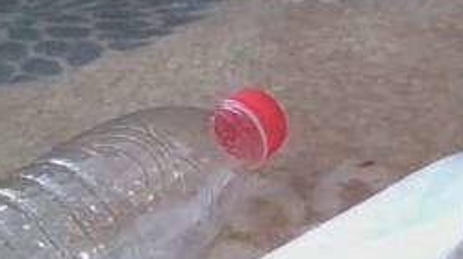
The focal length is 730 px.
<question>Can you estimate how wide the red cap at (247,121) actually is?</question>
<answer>about 30 mm</answer>
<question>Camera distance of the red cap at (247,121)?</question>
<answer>about 309 mm</answer>
